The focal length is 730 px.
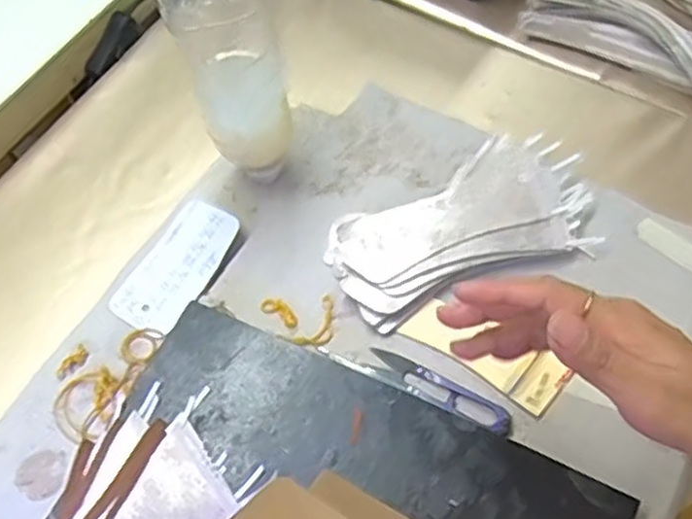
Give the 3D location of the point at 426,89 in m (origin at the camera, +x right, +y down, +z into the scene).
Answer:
(0.066, -0.139, 0.594)

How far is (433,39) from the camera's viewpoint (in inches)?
24.53

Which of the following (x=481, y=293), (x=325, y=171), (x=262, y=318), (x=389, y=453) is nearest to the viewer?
(x=481, y=293)

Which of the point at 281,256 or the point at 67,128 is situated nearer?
the point at 281,256

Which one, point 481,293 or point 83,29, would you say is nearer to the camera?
point 481,293

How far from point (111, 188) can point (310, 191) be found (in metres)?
0.154

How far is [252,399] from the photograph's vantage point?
1.488 feet

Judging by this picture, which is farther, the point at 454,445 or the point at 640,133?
the point at 640,133

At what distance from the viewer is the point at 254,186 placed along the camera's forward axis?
0.551m

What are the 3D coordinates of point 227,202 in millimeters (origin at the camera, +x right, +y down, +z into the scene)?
(-89, -43, 546)

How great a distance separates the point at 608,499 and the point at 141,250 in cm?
35.4

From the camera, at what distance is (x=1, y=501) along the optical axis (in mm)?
447

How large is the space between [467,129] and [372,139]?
0.076 m

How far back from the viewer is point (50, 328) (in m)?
0.502

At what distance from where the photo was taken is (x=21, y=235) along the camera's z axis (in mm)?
538

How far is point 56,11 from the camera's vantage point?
0.605 m

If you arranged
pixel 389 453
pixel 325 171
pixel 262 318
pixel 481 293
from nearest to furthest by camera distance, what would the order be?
pixel 481 293 < pixel 389 453 < pixel 262 318 < pixel 325 171

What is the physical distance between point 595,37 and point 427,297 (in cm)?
28.1

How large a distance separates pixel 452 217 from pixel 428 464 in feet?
0.561

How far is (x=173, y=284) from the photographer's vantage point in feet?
1.690

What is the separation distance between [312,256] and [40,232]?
0.205m

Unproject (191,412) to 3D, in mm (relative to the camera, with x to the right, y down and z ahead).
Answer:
(-95, 95, 448)

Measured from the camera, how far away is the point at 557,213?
520 mm
